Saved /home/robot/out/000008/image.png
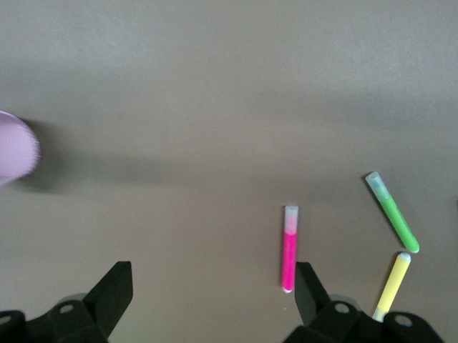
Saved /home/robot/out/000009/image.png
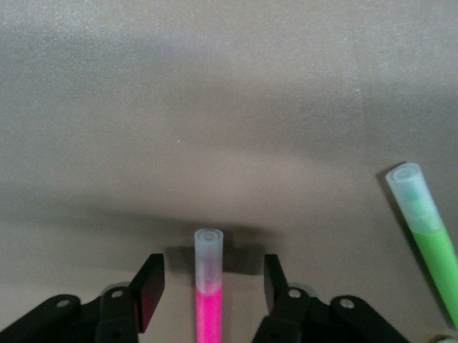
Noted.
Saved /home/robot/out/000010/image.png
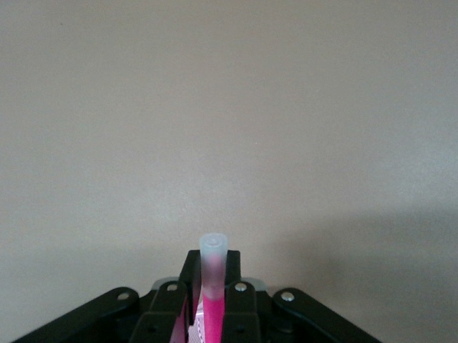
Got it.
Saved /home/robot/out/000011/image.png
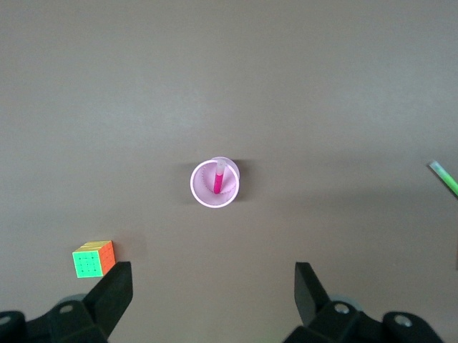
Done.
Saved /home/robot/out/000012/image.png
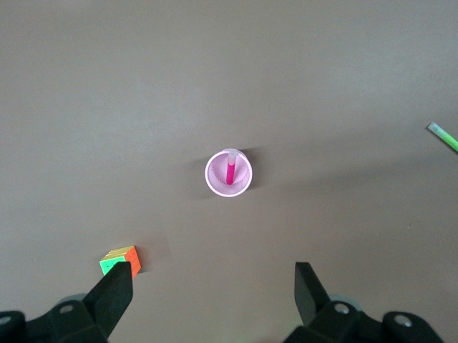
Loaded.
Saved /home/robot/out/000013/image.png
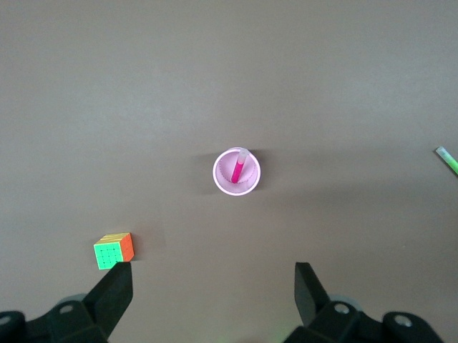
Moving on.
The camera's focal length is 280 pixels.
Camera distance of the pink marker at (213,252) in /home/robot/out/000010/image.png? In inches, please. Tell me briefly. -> The depth is 5.8 inches.
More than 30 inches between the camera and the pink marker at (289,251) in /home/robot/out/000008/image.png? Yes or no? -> no
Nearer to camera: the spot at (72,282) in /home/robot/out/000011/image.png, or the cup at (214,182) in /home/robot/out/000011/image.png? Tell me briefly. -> That's the cup at (214,182) in /home/robot/out/000011/image.png.
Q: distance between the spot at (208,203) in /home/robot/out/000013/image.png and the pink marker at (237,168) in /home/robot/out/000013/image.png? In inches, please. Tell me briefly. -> roughly 4.9 inches
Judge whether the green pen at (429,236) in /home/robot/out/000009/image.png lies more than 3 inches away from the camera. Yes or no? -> yes
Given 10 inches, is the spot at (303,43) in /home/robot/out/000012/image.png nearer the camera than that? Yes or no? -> no
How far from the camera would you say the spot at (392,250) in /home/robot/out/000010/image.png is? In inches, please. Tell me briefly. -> Around 10.1 inches.
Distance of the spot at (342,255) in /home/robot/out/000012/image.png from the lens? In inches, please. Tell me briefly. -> The spot at (342,255) in /home/robot/out/000012/image.png sits about 25.5 inches away.
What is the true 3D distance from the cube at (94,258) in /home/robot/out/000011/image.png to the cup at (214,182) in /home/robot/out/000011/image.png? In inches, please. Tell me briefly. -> Approximately 12.3 inches.
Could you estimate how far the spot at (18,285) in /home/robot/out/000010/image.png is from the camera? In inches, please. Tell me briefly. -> 12.8 inches, roughly.
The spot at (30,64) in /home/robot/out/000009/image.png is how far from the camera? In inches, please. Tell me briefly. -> Looks like 4.9 inches.
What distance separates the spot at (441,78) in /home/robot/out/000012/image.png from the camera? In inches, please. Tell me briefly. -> It's roughly 22.7 inches from the lens.
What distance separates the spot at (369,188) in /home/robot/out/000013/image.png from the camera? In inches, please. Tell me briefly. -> 24.4 inches, roughly.
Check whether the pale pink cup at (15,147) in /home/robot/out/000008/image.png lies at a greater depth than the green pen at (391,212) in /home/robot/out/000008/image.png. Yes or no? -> no
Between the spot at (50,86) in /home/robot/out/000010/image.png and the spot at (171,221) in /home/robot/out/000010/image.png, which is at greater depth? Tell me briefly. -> The farther one is the spot at (50,86) in /home/robot/out/000010/image.png.
